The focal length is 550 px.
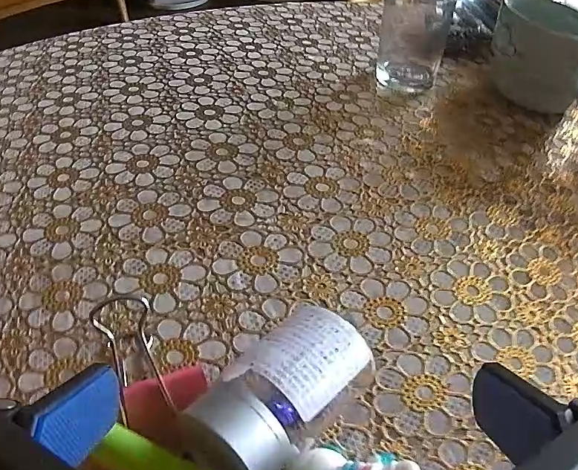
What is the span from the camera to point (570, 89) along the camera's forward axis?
14.37 inches

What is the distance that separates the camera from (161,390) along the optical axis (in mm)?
189

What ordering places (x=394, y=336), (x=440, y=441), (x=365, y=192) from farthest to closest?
(x=365, y=192) > (x=394, y=336) > (x=440, y=441)

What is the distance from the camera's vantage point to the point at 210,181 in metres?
0.312

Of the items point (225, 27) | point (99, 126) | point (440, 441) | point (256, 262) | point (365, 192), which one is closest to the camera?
point (440, 441)

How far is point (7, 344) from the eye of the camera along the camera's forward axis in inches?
8.89

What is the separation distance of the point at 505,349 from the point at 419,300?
0.048m

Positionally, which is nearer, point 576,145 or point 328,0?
point 576,145

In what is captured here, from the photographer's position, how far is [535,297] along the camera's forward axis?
0.870 ft

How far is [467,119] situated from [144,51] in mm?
255

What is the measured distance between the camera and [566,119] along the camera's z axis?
1.295 feet

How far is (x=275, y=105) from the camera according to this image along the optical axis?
373mm

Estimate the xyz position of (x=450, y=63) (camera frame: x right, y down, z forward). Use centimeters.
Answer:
(13.5, -14.4, 44.1)

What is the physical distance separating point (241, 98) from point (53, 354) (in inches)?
8.70

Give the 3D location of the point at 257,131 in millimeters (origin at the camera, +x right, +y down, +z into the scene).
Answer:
(-20, -66, 350)

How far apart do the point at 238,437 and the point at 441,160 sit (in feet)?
0.780

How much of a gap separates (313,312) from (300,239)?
0.086m

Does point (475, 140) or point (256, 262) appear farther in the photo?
point (475, 140)

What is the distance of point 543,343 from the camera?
0.245 metres

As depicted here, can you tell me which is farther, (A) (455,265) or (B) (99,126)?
(B) (99,126)

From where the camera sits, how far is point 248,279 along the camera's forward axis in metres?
0.263

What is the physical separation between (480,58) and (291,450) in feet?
1.309

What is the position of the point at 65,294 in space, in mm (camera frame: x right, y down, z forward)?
(-106, 28, 249)
